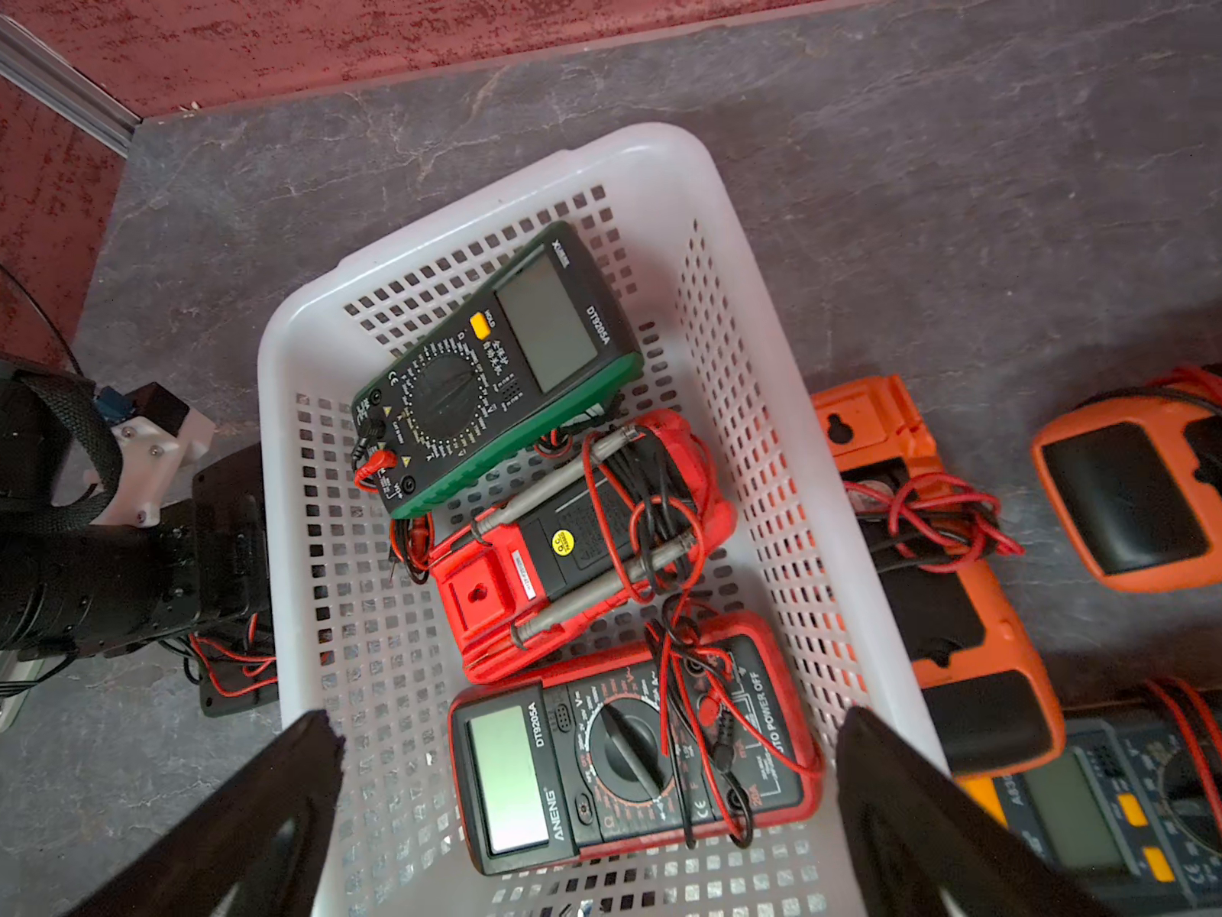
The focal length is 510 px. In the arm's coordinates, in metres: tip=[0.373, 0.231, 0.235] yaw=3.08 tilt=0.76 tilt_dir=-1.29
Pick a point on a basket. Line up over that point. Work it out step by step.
Basket: pixel (765, 380)
Spot straight below the gripper: (683, 649)
Offset right in the picture ~ 0.043 m
Offset up in the picture ~ 0.104 m
Picture right, in the arm's axes = (cos(yaw), sin(yaw)) = (cos(3.08), sin(3.08)) = (-0.998, 0.062)
Picture up, in the arm's axes = (-sin(yaw), cos(yaw)) = (-0.062, -0.998)
Move = offset right * picture right + offset up * picture up = 0.043 * (-0.998, 0.062) + 0.104 * (-0.062, -0.998) = (-0.049, -0.101) m
New position = tip + move = (0.373, 0.231) + (-0.049, -0.101) = (0.324, 0.130) m
Length of the move = sqrt((-0.049)**2 + (-0.101)**2) = 0.112 m
Lined up before the move (within 0.02 m)? 0.112 >= 0.02, so no
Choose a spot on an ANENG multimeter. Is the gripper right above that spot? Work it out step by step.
ANENG multimeter: pixel (632, 763)
Spot straight below the gripper: (683, 649)
Offset right in the picture ~ -0.028 m
Offset up in the picture ~ -0.051 m
Picture right, in the arm's axes = (cos(yaw), sin(yaw)) = (cos(3.08), sin(3.08)) = (-0.998, 0.062)
Picture up, in the arm's axes = (-sin(yaw), cos(yaw)) = (-0.062, -0.998)
Move = offset right * picture right + offset up * picture up = -0.028 * (-0.998, 0.062) + (-0.051) * (-0.062, -0.998) = (0.031, 0.049) m
New position = tip + move = (0.373, 0.231) + (0.031, 0.049) = (0.404, 0.280) m
Length of the move = sqrt(0.031**2 + 0.049**2) = 0.058 m
Lined up (within 0.02 m)? 0.058 >= 0.02, so no
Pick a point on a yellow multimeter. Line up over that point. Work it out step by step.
Yellow multimeter: pixel (1123, 817)
Spot straight below the gripper: (683, 649)
Offset right in the picture ~ 0.170 m
Offset up in the picture ~ -0.057 m
Picture right, in the arm's axes = (cos(yaw), sin(yaw)) = (cos(3.08), sin(3.08)) = (-0.998, 0.062)
Picture up, in the arm's axes = (-sin(yaw), cos(yaw)) = (-0.062, -0.998)
Move = offset right * picture right + offset up * picture up = 0.170 * (-0.998, 0.062) + (-0.057) * (-0.062, -0.998) = (-0.166, 0.067) m
New position = tip + move = (0.373, 0.231) + (-0.166, 0.067) = (0.207, 0.298) m
Length of the move = sqrt((-0.166)**2 + 0.067**2) = 0.179 m
Lined up before the move (within 0.02 m)? 0.179 >= 0.02, so no
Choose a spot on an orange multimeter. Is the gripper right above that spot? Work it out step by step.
Orange multimeter: pixel (940, 571)
Spot straight below the gripper: (683, 649)
Offset right in the picture ~ 0.110 m
Offset up in the picture ~ 0.033 m
Picture right, in the arm's axes = (cos(yaw), sin(yaw)) = (cos(3.08), sin(3.08)) = (-0.998, 0.062)
Picture up, in the arm's axes = (-sin(yaw), cos(yaw)) = (-0.062, -0.998)
Move = offset right * picture right + offset up * picture up = 0.110 * (-0.998, 0.062) + 0.033 * (-0.062, -0.998) = (-0.112, -0.026) m
New position = tip + move = (0.373, 0.231) + (-0.112, -0.026) = (0.261, 0.205) m
Length of the move = sqrt((-0.112)**2 + (-0.026)**2) = 0.115 m
Lined up (within 0.02 m)? 0.115 >= 0.02, so no
